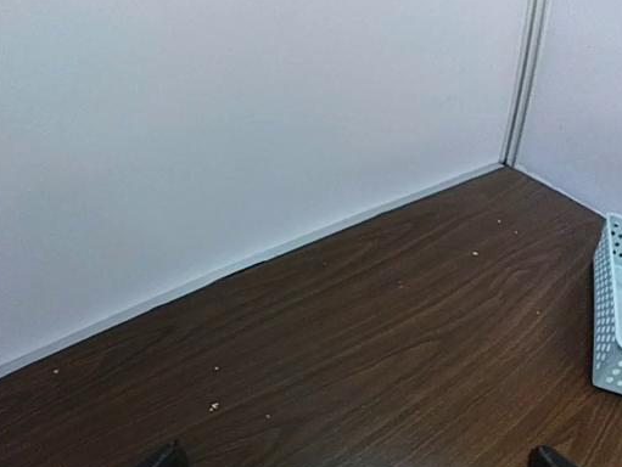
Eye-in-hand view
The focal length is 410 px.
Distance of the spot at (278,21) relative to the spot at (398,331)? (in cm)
39.3 cm
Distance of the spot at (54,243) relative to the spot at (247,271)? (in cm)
25.6 cm
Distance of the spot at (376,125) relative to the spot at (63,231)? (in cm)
45.7 cm
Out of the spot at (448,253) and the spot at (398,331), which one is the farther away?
the spot at (448,253)
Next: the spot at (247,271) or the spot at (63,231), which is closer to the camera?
the spot at (63,231)
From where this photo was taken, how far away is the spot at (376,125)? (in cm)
60.7 cm
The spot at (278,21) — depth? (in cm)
44.6 cm
